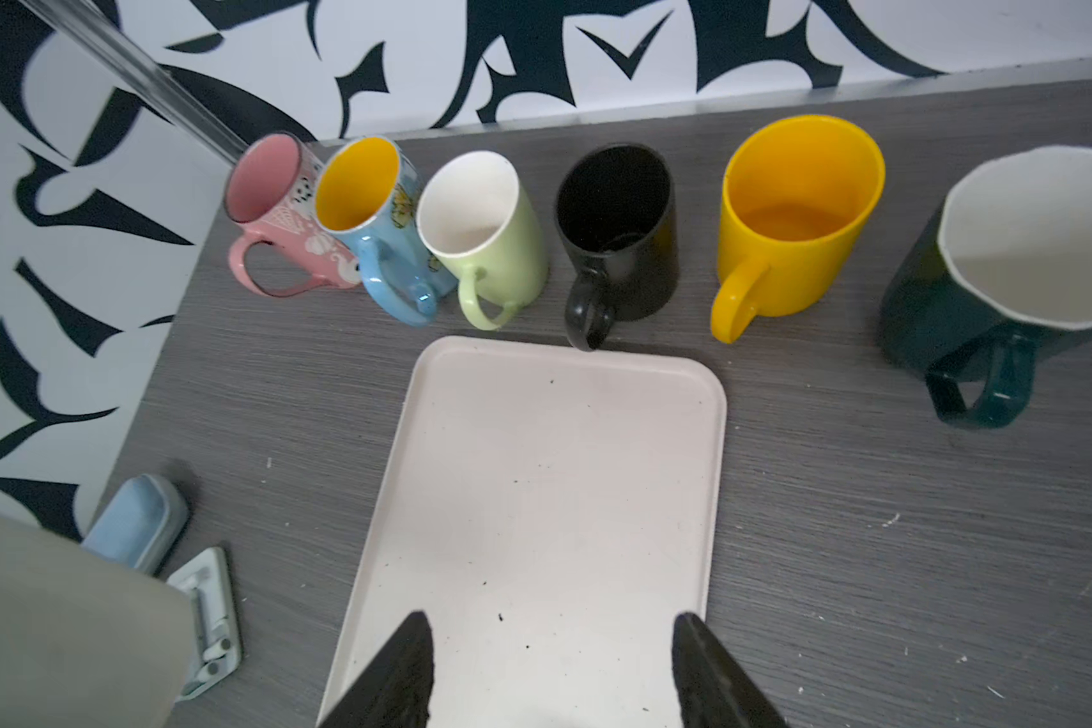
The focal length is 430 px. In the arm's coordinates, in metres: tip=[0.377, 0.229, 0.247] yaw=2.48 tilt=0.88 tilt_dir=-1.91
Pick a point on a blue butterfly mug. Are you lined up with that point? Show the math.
Blue butterfly mug: at (368, 193)
Going straight down, the gripper lands at: (664, 579)
Error right in the image ≈ -0.216 m
Error up in the image ≈ 0.296 m
Image right, in the arm's axes = (cos(yaw), sin(yaw)) = (cos(2.48), sin(2.48)) = (-0.789, 0.614)
Image up, in the arm's axes = (-sin(yaw), cos(yaw)) = (-0.614, -0.789)
Move = error right · image right + error up · image up = -0.216 · (-0.789, 0.614) + 0.296 · (-0.614, -0.789) = (-0.011, -0.366) m
Target = tip + move = (0.377, 0.229) + (-0.011, -0.366) = (0.366, -0.137) m
Length of the move = √((-0.011)² + (-0.366)²) = 0.366 m
Lined up (within 0.02 m)? 0.366 ≥ 0.02, so no
